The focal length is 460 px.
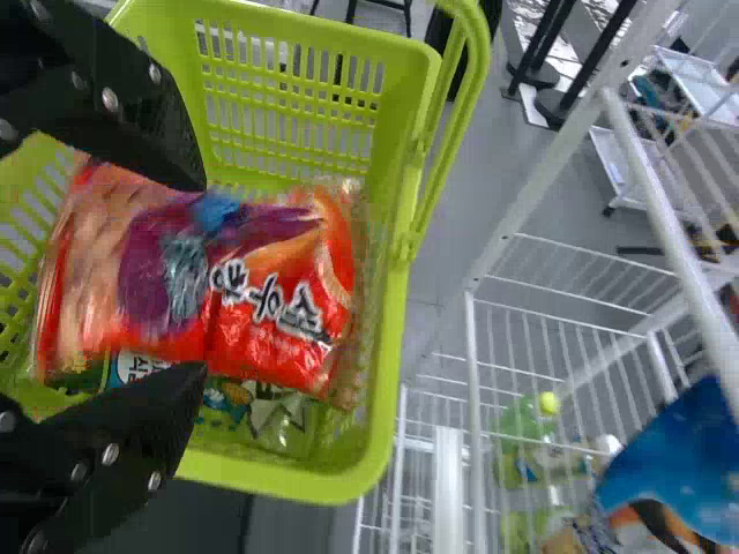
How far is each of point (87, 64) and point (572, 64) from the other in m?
3.087

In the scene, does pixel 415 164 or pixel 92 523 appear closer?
pixel 92 523

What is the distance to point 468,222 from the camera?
1.725m

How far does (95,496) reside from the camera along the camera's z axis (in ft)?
0.369

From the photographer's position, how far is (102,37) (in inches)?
3.96

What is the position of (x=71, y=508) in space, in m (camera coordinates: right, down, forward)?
(-0.070, 0.054, 0.104)

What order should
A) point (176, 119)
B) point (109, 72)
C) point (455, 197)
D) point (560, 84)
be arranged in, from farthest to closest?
1. point (560, 84)
2. point (455, 197)
3. point (176, 119)
4. point (109, 72)

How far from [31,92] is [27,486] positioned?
0.273ft

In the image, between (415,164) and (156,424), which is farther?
(415,164)

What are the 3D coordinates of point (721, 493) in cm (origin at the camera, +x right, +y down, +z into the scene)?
(21.5, 13.6, 28.0)

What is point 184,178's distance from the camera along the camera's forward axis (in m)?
0.149

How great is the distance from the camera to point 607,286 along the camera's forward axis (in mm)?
1608

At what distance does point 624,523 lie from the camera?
1.077 ft

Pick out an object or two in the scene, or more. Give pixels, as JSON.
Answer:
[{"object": "basket", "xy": [387, 394]}, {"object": "red bag", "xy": [283, 305]}]

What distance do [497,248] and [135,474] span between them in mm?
434

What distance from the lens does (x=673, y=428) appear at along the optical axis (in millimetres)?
320

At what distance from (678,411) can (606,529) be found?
10.6cm

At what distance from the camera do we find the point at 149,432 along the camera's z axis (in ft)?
0.437
